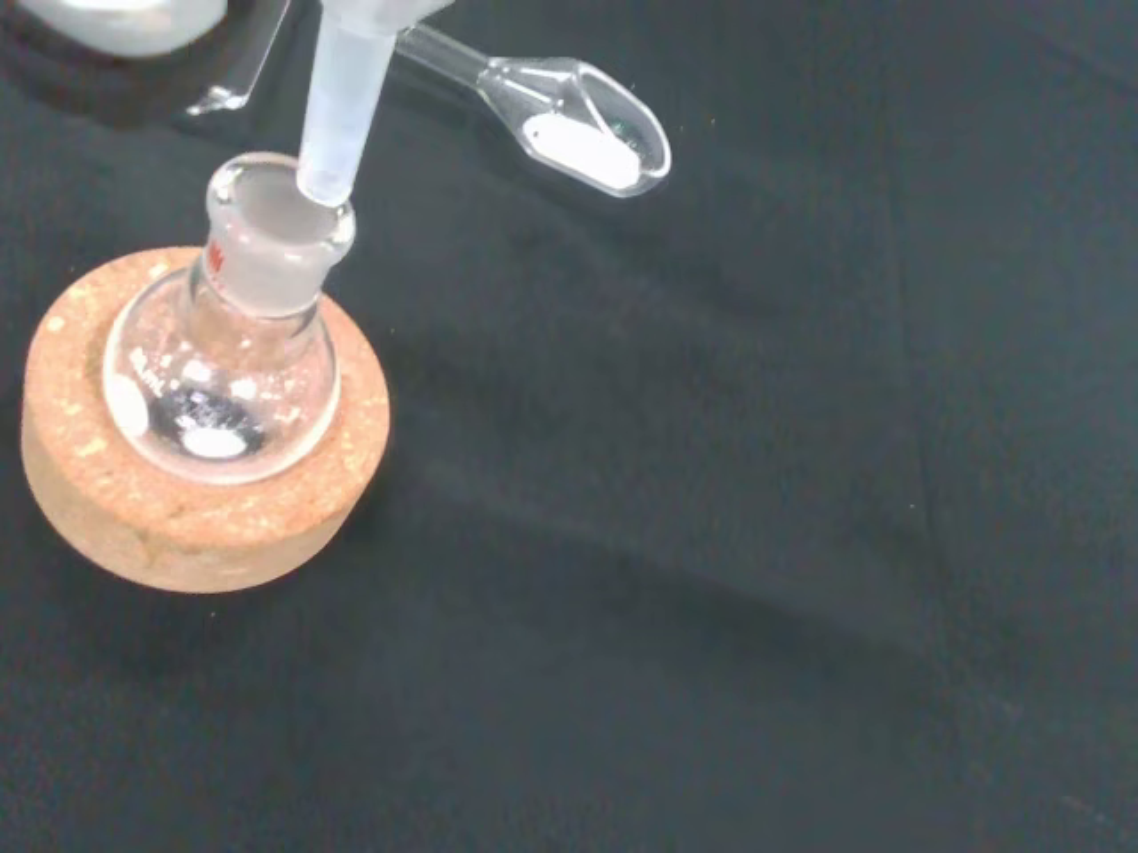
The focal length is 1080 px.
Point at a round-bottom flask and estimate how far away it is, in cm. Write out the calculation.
Location: (219, 363)
Edges: (168, 274), (339, 390)
Size in pixels = √((339 − 168)² + (390 − 274)²) = 207 px
Physical size ≈ 4.3 cm
Depth = focal length × physical size ÷ size in pixels = 1080 × 4.3 ÷ 207 = 22.4 cm
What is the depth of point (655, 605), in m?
0.306
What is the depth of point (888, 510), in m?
0.368
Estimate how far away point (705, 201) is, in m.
0.406
